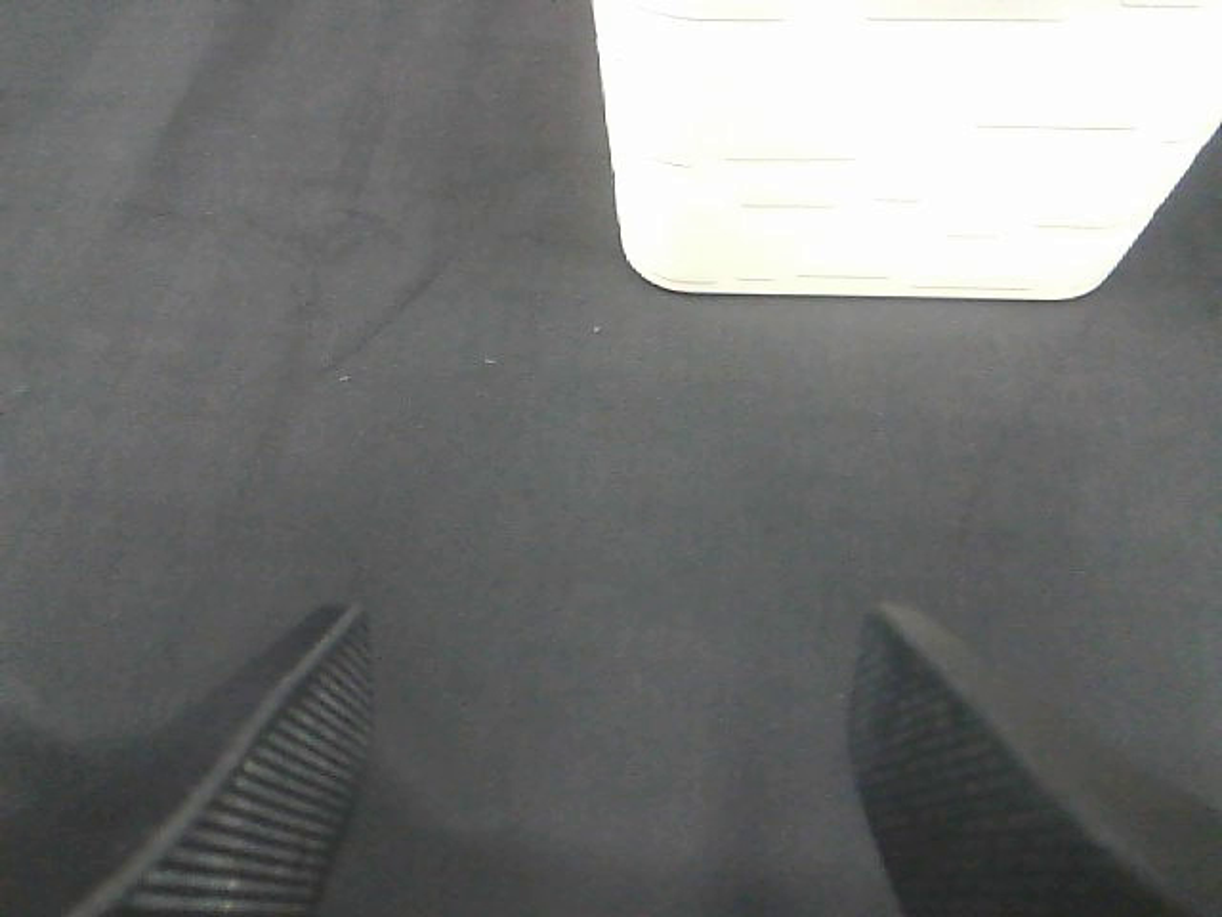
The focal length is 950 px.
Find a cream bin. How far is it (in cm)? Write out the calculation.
Pixel: (879, 153)
Endpoints: (610, 149), (1201, 149)
Size in pixels = 1201 − 610 = 591 px
Physical size ≈ 21.0 cm
Distance from the camera = focal length × physical size ÷ size in pixels = 950 × 21.0 ÷ 591 = 33.8 cm
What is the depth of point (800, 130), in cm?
33.8
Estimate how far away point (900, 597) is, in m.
0.346
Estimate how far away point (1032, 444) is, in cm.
37.9
